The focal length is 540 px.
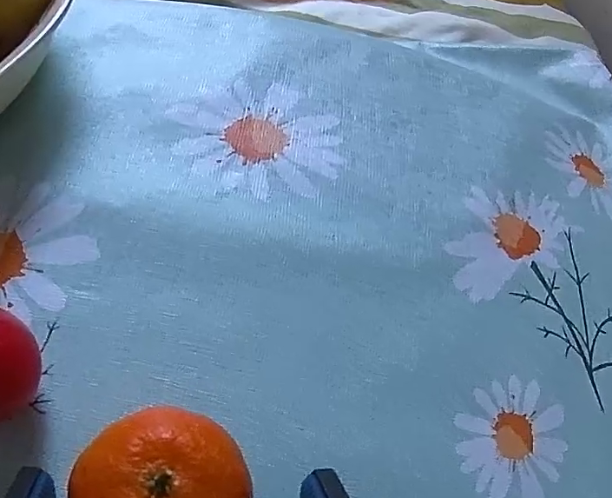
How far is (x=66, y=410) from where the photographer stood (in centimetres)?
11.8

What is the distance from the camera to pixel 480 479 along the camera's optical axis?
0.131 m

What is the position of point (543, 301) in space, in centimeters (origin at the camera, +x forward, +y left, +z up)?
(17.0, -8.3, -1.4)

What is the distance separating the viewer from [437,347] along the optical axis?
0.151 m

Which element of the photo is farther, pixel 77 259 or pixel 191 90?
pixel 191 90

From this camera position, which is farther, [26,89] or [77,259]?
[26,89]

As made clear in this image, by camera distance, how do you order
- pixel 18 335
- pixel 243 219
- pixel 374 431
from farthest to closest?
pixel 243 219
pixel 374 431
pixel 18 335

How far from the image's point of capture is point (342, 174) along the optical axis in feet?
0.594

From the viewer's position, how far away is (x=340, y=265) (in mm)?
159

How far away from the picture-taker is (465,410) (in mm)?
141

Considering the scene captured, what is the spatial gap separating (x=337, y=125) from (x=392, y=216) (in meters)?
0.043

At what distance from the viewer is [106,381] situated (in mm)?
125

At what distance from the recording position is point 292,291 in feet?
0.495

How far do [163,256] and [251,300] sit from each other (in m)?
0.028

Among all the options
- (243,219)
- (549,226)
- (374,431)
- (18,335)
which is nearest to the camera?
(18,335)

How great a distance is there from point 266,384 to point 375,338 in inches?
1.35

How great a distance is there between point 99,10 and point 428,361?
20.4 centimetres

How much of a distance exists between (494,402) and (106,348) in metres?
0.110

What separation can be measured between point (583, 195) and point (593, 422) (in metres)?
0.101

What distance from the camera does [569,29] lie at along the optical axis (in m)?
0.634

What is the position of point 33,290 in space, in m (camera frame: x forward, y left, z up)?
(0.135, 0.075, -0.010)

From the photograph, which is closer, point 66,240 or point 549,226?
point 66,240

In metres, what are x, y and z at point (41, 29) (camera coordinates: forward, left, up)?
(0.150, 0.080, 0.076)
